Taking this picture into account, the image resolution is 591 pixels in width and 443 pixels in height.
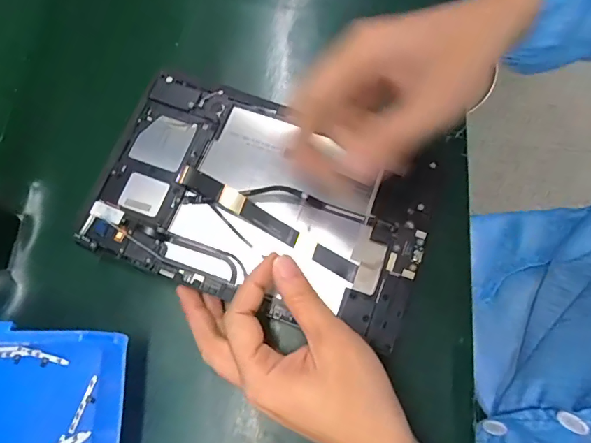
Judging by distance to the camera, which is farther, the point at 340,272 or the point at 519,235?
the point at 519,235

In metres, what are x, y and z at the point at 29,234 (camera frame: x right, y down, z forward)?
(-0.206, 0.010, 0.348)

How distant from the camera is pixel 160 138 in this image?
13.74 inches

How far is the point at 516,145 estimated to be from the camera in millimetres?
1115

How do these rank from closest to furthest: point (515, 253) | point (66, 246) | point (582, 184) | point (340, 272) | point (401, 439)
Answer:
point (401, 439) → point (340, 272) → point (66, 246) → point (515, 253) → point (582, 184)

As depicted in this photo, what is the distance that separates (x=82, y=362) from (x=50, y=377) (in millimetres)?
24

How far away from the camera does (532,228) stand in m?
0.487

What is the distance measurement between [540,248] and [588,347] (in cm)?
17.3

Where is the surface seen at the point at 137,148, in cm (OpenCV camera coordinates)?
(-12.2, -5.7, 34.7)

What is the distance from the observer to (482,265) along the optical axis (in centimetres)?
46.3

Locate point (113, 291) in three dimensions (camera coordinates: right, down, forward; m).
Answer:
(-0.143, 0.055, 0.352)

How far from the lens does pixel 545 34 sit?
10.98 inches

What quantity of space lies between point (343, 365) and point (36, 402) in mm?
228

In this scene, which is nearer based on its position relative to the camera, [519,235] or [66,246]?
[66,246]

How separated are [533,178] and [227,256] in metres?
1.067

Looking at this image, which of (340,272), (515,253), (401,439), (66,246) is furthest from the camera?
(515,253)

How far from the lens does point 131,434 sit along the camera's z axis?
1.038ft

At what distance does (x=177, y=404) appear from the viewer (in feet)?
1.084

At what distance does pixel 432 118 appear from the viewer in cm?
24.0

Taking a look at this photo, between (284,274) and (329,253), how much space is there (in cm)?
5.6

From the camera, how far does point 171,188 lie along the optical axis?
0.338 metres

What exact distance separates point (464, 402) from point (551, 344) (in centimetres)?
10.0

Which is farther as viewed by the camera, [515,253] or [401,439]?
[515,253]
